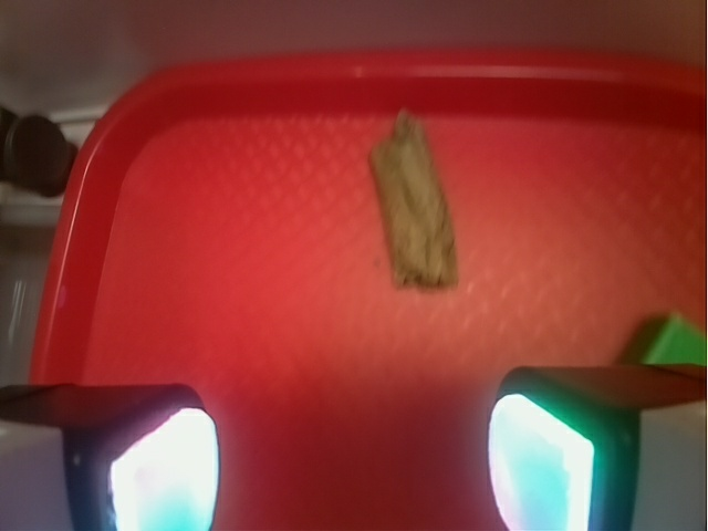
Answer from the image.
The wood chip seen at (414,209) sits 13.0 centimeters from the camera.
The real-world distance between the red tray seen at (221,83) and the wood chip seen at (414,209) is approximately 10.0 centimeters.
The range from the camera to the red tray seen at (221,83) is 15.3 centimeters.
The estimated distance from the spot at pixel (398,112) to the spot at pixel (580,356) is 11.2 centimeters.
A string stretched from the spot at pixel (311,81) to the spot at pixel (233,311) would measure 9.8 centimeters.
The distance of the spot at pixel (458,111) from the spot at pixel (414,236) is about 5.5 centimeters.
